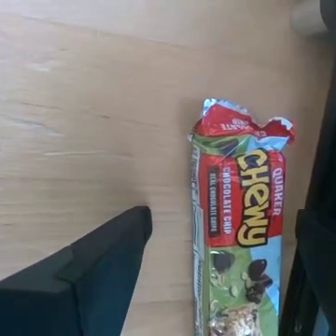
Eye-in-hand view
Lining up the fingers on the red-and-green bar at x=235, y=206 means moving them 0.1 in to the right and 0.4 in up.
